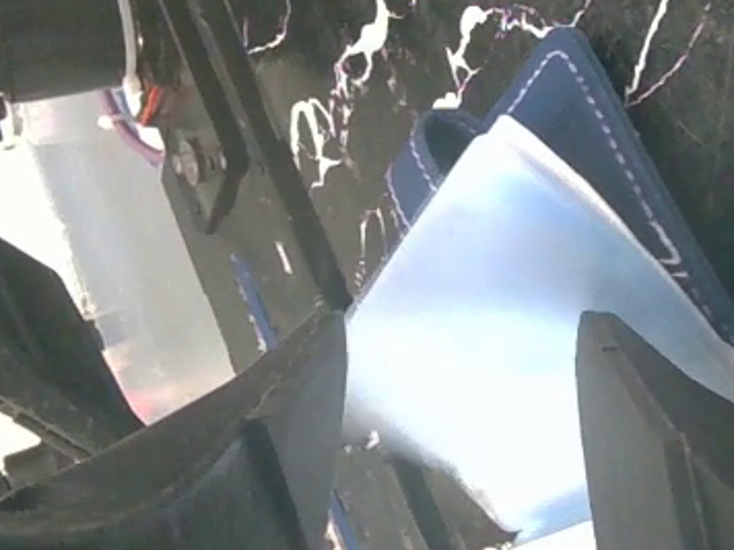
Operator: Tell me the distance between the camera and the surface at <81, 485>. Use centimeters. Return JSON.
Robot: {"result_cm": 8.1}
Operator: Tell me the distance between the camera and the surface at <190, 246>. Use centimeters. Return JSON.
Robot: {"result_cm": 43.9}
Operator: Tell me the distance between the camera and the surface at <201, 256>. Use centimeters. Return JSON.
Robot: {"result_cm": 42.3}
Operator: Tell me the distance between the camera and the surface at <442, 454>. Use centimeters. Return JSON.
Robot: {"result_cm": 20.7}
Operator: Tell me the distance between the camera and the surface at <390, 540>. Use centimeters. Return JSON.
Robot: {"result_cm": 31.8}
